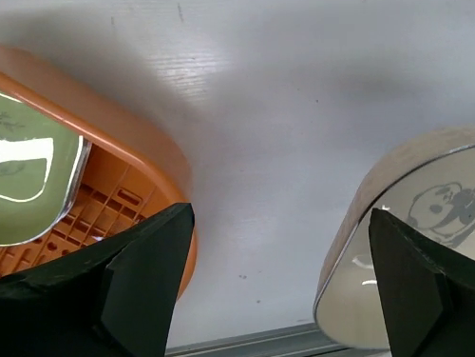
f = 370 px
tool tip to the pastel-green plate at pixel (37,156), distance please
~0.257 m
